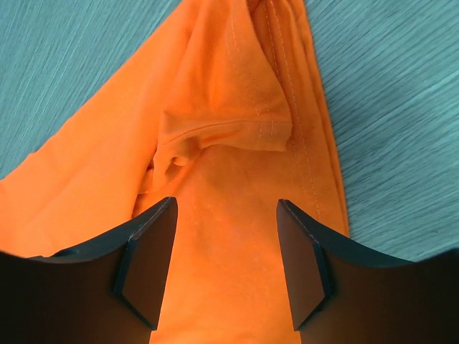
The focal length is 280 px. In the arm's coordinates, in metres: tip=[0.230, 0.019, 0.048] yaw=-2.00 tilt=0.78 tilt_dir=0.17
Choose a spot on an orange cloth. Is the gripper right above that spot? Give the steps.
Orange cloth: pixel (212, 120)
Where the gripper would land: (251, 189)
Offset right in the picture ≈ -0.014 m
Offset up in the picture ≈ 0.044 m
Picture right, in the arm's axes = (cos(yaw), sin(yaw)) = (cos(-2.00), sin(-2.00)) = (-0.416, -0.909)
Picture up, in the arm's axes = (-sin(yaw), cos(yaw)) = (0.909, -0.416)
Move = offset right × picture right + offset up × picture up = -0.014 × (-0.416, -0.909) + 0.044 × (0.909, -0.416) = (0.046, -0.006) m
New position = tip + move = (0.230, 0.019) + (0.046, -0.006) = (0.276, 0.013) m
Distance to move = √(0.046² + (-0.006)²) = 0.046 m
Lined up (within 0.02 m)? 0.046 ≥ 0.02, so no
